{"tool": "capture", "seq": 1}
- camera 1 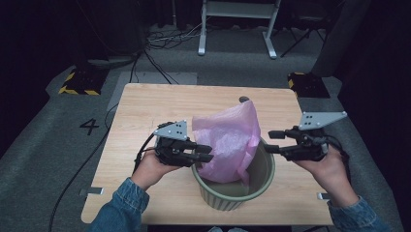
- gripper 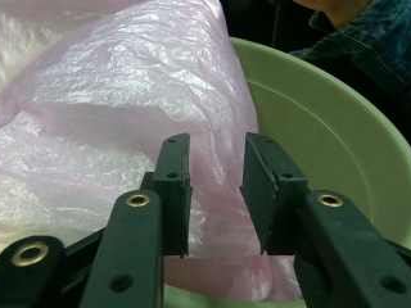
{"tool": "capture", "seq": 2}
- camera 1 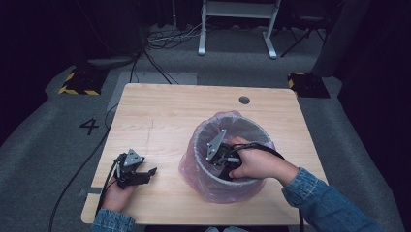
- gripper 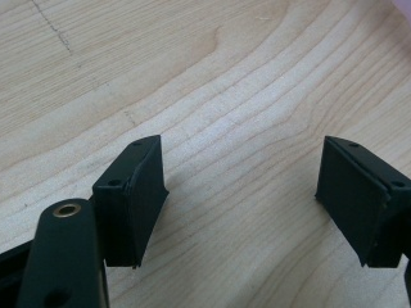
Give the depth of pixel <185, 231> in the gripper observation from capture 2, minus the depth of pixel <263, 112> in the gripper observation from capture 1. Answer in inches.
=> -5.8 inches
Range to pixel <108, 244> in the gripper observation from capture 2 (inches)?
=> ~2.9 inches
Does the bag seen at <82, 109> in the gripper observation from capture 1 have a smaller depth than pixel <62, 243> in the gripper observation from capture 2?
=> no
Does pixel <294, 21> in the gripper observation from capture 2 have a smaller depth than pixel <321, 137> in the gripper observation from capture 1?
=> yes
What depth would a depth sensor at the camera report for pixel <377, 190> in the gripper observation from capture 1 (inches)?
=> ~6.6 inches
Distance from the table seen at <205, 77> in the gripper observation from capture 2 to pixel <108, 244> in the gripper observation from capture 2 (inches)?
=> ~3.7 inches
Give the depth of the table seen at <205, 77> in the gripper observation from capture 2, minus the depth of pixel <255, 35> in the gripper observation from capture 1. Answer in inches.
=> -38.2 inches
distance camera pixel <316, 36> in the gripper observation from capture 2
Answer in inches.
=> ~5.9 inches
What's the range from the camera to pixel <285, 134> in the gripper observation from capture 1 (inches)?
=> ~9.7 inches
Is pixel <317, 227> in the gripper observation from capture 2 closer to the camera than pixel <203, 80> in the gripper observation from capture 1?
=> yes
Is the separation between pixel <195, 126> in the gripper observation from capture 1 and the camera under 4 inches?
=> no
